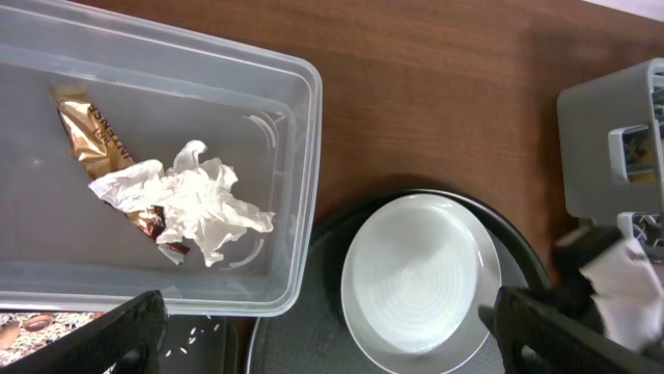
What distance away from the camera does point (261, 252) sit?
0.325 metres

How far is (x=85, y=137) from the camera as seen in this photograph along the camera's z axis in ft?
0.904

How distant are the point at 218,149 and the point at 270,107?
0.066 m

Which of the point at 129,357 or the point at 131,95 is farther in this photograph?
the point at 131,95

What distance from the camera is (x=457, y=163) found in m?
0.405

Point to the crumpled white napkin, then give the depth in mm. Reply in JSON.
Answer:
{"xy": [192, 197], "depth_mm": 276}

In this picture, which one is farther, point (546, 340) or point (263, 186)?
point (263, 186)

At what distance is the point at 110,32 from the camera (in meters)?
0.232

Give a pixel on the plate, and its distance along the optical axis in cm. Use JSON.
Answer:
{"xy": [421, 281], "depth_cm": 36.9}

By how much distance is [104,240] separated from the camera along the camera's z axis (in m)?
0.292

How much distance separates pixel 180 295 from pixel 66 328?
12.7 cm

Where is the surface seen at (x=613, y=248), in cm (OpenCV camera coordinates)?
(17.7, 3.8, 21.0)

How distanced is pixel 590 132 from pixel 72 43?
545 millimetres

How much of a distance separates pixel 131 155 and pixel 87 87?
72mm

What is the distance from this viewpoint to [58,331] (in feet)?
0.905

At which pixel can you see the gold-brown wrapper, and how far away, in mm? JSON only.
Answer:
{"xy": [92, 132], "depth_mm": 277}

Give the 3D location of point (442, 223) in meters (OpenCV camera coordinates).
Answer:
(0.123, 0.040, 0.378)

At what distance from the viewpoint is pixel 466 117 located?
0.416 m

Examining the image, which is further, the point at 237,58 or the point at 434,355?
the point at 434,355

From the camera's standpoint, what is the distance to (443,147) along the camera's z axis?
15.83 inches
